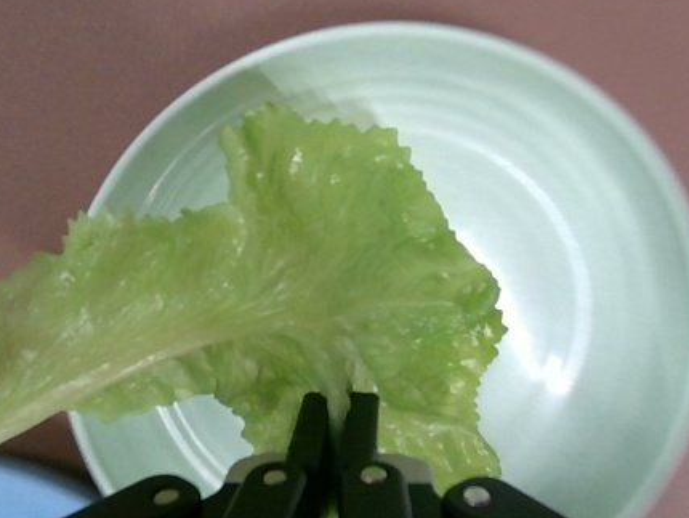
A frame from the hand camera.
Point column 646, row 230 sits 0.187 meters from the camera.
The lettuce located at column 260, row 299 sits 0.164 meters from the camera.
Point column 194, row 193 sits 0.191 meters from the camera.
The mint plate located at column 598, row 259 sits 0.198 meters from the camera.
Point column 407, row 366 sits 0.170 meters from the camera.
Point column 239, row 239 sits 0.167 meters from the camera.
